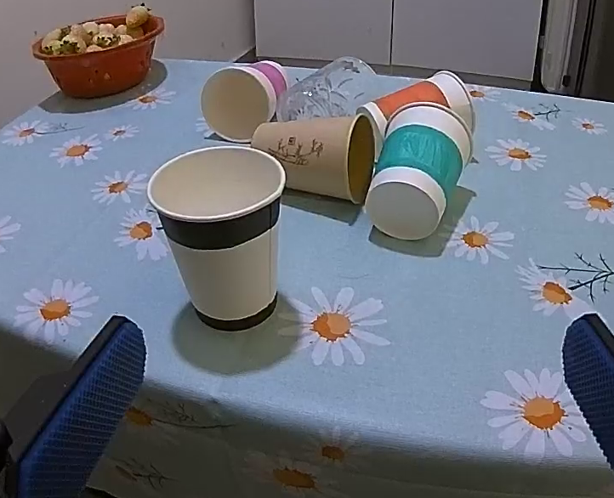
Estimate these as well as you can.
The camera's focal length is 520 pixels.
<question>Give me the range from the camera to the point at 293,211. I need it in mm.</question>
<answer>411 millimeters</answer>
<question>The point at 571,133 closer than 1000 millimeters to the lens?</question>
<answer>Yes</answer>
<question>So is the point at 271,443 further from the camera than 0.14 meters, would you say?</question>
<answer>Yes</answer>
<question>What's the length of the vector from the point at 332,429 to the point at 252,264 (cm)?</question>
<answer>9.8 centimeters</answer>
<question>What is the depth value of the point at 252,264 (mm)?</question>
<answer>284 millimeters</answer>
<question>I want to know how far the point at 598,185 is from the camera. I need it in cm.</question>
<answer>42.0 centimeters</answer>
